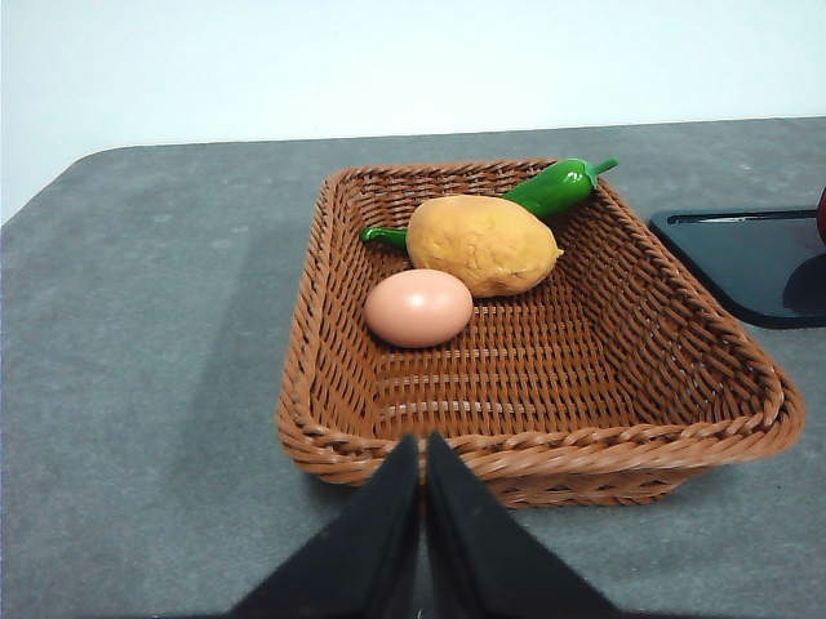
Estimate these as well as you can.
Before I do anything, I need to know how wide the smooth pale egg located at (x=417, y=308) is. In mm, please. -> 60 mm or so.
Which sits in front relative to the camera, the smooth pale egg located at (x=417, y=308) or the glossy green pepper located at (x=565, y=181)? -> The smooth pale egg is nearer the lens.
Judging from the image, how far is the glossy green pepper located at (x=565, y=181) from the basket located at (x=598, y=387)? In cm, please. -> Somewhere around 15.2 cm.
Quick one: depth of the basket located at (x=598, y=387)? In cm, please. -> Estimated at 30.4 cm.
